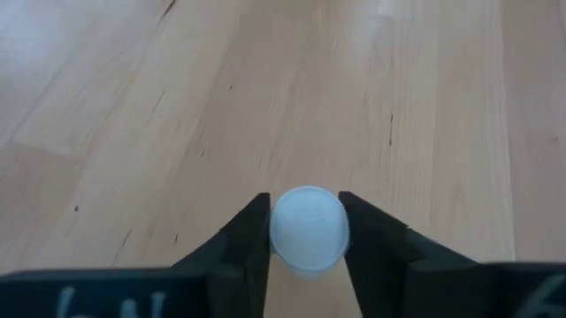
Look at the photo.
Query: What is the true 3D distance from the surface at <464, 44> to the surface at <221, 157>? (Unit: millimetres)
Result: 190 millimetres
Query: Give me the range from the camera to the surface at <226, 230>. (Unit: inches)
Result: 2.9 inches
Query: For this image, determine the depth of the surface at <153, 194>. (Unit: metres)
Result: 0.151 metres
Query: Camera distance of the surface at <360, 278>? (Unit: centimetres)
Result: 9.1 centimetres
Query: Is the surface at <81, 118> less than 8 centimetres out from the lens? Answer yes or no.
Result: no
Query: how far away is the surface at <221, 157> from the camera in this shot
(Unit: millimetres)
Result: 162 millimetres
